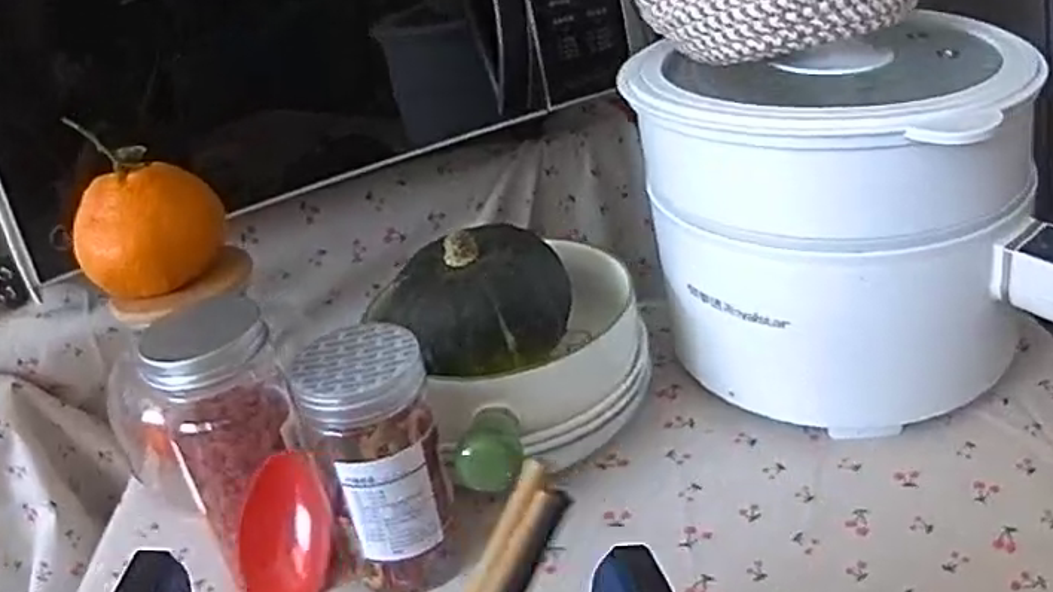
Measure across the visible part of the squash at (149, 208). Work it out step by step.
Actual size ≈ 8.1 cm
Endpoints: (74, 211), (223, 207)
Apparent size = √((223 − 74)² + (211 − 207)²) = 149 px
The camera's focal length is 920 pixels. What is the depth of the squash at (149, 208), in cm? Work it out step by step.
Depth = focal length × actual size / apparent size = 920 × 8.1 / 149 = 50.0 cm
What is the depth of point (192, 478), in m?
0.408
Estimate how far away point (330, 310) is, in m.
0.660
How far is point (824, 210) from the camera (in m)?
0.376
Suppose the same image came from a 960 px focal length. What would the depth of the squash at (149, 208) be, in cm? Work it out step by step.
Depth = focal length × actual size / apparent size = 960 × 8.1 / 149 = 52.2 cm
